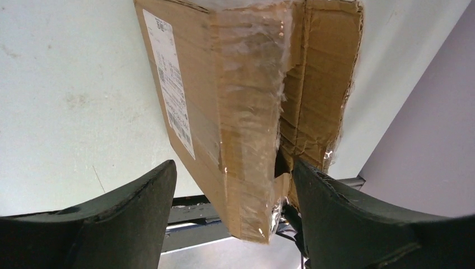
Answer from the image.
How far does the taped box near 228,47 sit from the gripper fingertips, in cm? No need to be exact. Reply in plain English.

The separation between the fingertips and the taped box near 228,47 measures 7 centimetres.

